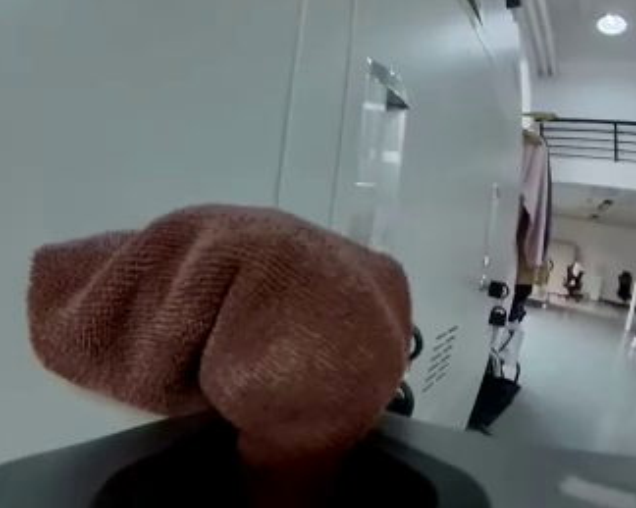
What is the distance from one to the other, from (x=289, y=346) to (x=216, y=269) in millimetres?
25

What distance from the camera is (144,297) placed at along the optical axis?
0.065m

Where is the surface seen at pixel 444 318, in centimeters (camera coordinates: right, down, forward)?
(11.9, 6.0, 27.1)

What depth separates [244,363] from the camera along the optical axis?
65 mm

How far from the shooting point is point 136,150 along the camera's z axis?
0.209 feet

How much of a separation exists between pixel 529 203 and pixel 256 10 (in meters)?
1.320

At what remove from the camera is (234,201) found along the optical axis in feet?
0.290

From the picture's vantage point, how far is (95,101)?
0.054 m

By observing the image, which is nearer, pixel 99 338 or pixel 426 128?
pixel 99 338

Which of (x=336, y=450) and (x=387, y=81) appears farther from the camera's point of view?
(x=387, y=81)

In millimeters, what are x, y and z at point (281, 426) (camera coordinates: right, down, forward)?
(-8, 41, 64)

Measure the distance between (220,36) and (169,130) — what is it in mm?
35

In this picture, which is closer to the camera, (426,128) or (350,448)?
(350,448)

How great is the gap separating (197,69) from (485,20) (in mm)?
406

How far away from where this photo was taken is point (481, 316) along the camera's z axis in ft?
1.346

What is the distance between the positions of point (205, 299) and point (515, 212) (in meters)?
0.614

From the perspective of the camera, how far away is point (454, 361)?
339mm

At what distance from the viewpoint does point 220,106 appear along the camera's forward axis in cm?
7.9

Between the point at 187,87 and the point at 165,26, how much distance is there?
0.061 feet

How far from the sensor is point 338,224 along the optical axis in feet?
0.419

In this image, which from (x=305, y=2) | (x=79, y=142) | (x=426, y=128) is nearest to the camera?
(x=79, y=142)

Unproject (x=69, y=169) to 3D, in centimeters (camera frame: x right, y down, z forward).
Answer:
(-5.7, -2.0, 5.3)

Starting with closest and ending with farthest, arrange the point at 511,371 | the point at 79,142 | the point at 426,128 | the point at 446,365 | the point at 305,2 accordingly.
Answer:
the point at 79,142 → the point at 305,2 → the point at 426,128 → the point at 446,365 → the point at 511,371
